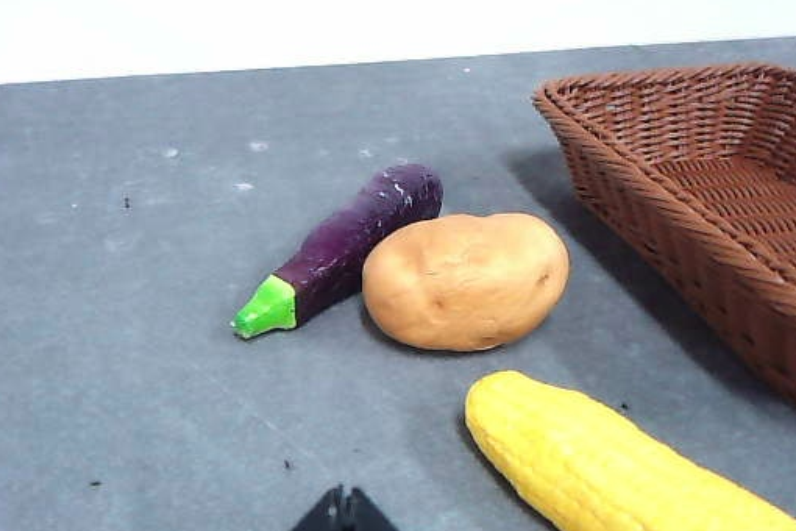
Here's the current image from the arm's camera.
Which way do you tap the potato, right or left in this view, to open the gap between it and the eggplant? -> right
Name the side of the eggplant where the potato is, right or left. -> right
